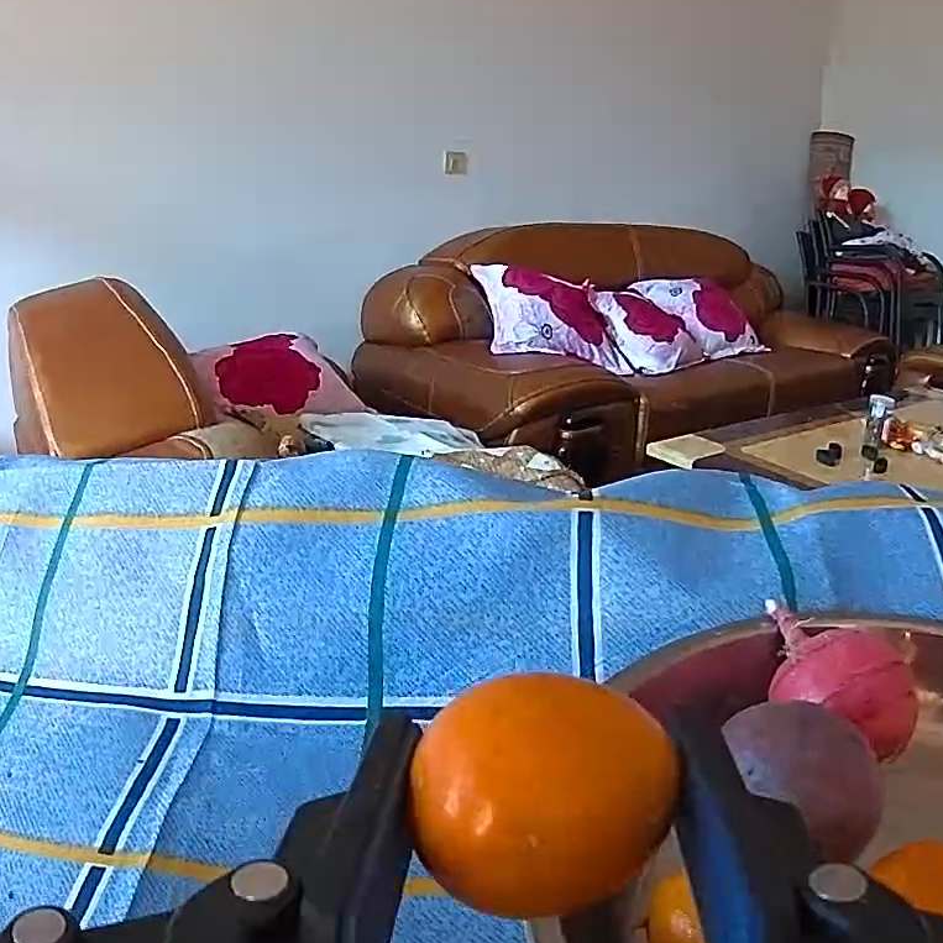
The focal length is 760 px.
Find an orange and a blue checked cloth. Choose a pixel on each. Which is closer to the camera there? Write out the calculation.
Orange: pixel (543, 780), depth ~ 9.4 cm
Blue checked cloth: pixel (172, 651), depth ~ 27.6 cm
Compare the depths: 9.4 < 27.6
Answer: orange
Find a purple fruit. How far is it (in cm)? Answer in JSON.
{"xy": [796, 752], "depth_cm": 18.5}
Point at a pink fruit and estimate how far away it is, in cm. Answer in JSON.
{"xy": [844, 669], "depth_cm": 22.2}
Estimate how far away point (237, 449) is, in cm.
108.8
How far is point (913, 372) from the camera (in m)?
3.02
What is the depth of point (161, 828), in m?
0.21
